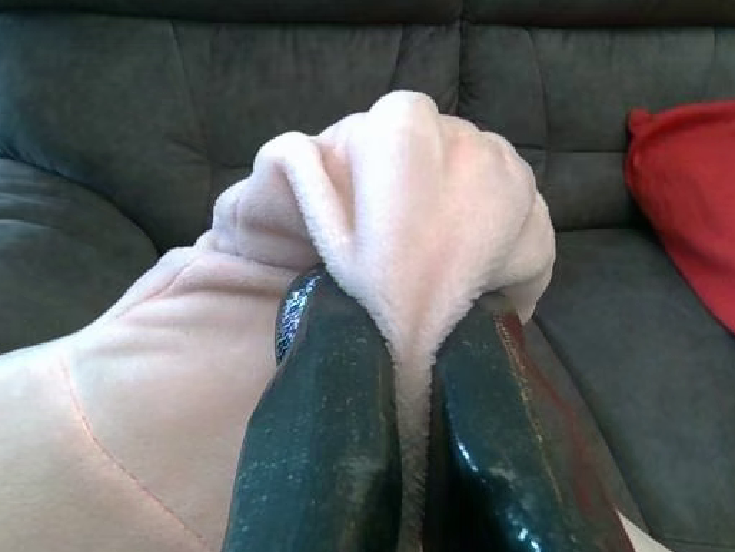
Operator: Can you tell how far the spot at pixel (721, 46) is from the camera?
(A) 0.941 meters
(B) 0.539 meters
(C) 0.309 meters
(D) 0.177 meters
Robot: (A) 0.941 meters
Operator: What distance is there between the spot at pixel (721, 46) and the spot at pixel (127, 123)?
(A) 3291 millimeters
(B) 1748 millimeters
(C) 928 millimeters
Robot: (C) 928 millimeters
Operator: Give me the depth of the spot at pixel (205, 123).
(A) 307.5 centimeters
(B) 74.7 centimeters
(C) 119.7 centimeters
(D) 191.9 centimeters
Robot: (B) 74.7 centimeters
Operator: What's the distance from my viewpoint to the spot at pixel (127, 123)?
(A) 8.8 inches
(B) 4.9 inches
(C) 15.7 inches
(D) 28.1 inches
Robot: (D) 28.1 inches
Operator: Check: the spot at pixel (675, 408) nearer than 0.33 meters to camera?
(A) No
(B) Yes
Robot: (A) No
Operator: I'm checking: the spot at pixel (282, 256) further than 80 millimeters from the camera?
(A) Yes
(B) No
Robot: (A) Yes
